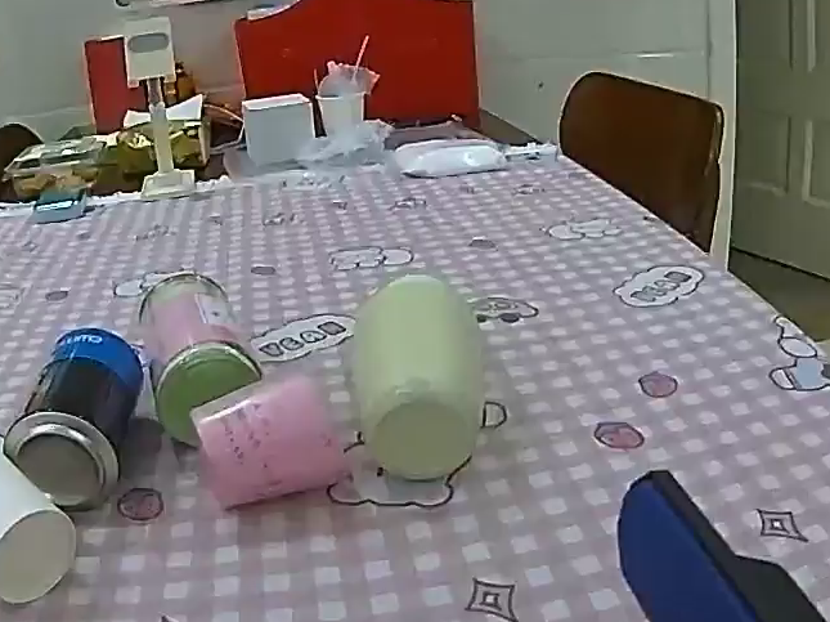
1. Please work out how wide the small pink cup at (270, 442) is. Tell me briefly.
6.8 centimetres, roughly.
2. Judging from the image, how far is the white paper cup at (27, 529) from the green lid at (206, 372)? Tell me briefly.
Estimated: 15.0 centimetres.
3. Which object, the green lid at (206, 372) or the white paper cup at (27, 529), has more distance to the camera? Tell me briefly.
The green lid is further.
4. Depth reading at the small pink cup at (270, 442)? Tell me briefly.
39.2 centimetres, roughly.
